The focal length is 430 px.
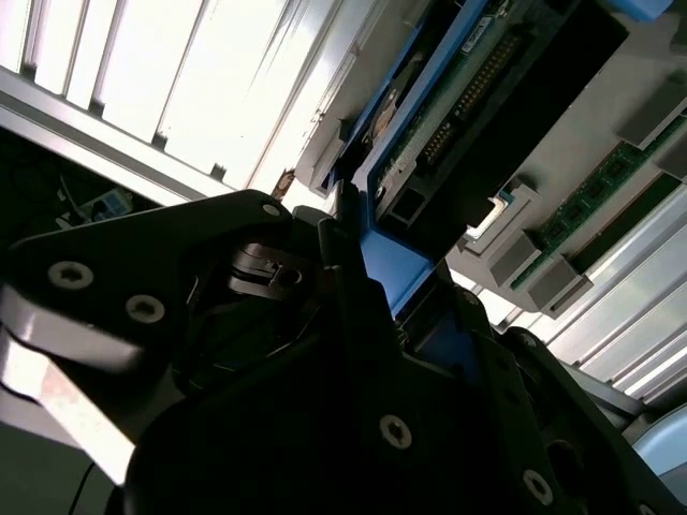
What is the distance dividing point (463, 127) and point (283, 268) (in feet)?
0.19

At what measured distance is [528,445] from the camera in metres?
0.07

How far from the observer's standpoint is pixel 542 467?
0.07 metres

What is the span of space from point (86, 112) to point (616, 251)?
14.13 inches

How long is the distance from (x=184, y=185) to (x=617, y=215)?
0.925 ft

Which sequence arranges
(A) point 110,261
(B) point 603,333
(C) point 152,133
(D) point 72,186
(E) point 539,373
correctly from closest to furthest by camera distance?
(A) point 110,261 → (E) point 539,373 → (C) point 152,133 → (B) point 603,333 → (D) point 72,186

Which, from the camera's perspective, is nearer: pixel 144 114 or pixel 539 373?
pixel 539 373

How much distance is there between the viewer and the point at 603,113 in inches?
9.41

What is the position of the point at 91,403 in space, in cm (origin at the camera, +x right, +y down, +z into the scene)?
(-3.7, 2.2, 6.2)

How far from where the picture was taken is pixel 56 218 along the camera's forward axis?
1.20 m

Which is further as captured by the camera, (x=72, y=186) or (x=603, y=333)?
(x=72, y=186)

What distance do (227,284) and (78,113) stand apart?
21.8 cm

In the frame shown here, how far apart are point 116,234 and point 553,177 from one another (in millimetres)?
252

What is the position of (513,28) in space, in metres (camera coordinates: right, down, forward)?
(0.042, -0.055, 0.102)

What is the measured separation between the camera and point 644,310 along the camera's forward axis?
12.53 inches

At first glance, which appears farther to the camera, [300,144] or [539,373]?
[300,144]

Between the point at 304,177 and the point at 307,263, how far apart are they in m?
0.16

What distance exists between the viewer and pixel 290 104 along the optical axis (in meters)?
0.25

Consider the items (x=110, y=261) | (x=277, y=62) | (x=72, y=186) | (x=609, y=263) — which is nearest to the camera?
(x=110, y=261)

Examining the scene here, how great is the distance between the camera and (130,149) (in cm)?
26.6

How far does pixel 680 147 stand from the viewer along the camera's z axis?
24.0 cm

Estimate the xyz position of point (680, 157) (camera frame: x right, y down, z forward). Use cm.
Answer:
(19.2, -5.6, 23.9)

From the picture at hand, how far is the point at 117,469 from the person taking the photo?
61mm
